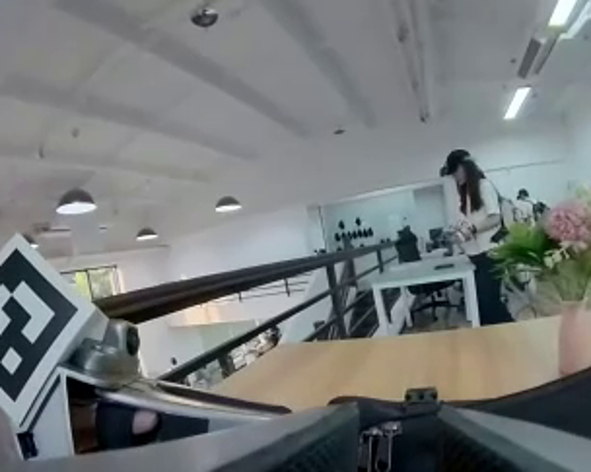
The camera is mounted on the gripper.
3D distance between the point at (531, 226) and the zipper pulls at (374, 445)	0.39m
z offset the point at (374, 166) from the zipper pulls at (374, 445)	5.93m
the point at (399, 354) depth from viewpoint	0.62m
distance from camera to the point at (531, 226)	0.34m
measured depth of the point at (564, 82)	3.02m
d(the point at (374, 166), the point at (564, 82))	3.94m
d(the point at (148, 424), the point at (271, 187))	6.74m
